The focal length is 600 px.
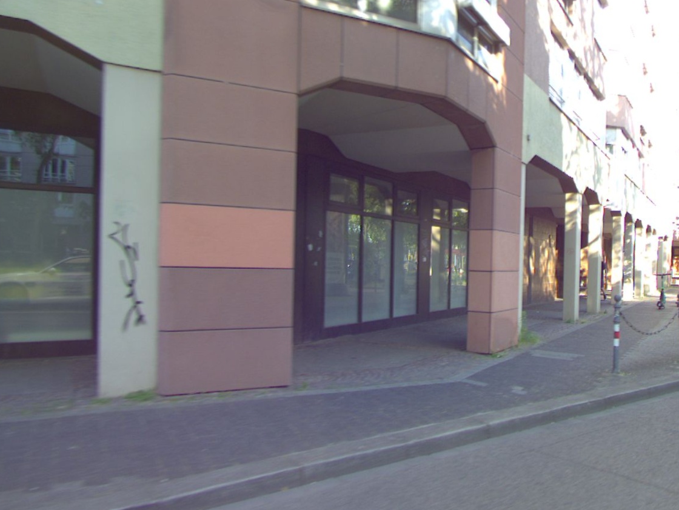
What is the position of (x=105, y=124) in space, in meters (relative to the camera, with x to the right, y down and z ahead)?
(-2.20, -1.20, 6.03)

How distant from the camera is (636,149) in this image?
22628 millimetres

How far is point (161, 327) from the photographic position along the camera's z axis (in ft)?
20.2

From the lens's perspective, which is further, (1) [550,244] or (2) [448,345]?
(1) [550,244]

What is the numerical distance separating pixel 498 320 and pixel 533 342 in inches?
62.8

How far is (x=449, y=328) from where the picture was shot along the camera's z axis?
12.0 meters

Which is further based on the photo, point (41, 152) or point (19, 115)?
point (41, 152)

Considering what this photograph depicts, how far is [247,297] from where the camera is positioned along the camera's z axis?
254 inches

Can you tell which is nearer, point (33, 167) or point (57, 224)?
point (57, 224)

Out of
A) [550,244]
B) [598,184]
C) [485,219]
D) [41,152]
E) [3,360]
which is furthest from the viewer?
[550,244]

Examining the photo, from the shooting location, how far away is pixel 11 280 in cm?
824

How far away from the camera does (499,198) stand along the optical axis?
29.8ft

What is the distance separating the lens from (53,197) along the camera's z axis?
8387 mm

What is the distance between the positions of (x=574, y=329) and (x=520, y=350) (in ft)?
12.3

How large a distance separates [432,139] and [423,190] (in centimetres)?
385

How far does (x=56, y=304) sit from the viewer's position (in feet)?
27.6

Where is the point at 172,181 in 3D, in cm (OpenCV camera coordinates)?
(-163, -69, 614)

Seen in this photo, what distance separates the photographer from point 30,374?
721cm

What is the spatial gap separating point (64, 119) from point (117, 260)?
3.24 meters

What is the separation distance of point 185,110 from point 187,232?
1162mm

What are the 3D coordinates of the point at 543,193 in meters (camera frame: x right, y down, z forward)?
(6.13, -1.76, 17.53)

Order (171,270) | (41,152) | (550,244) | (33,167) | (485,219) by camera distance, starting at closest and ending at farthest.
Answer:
(171,270) < (485,219) < (41,152) < (33,167) < (550,244)

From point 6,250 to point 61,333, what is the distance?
1.22 m
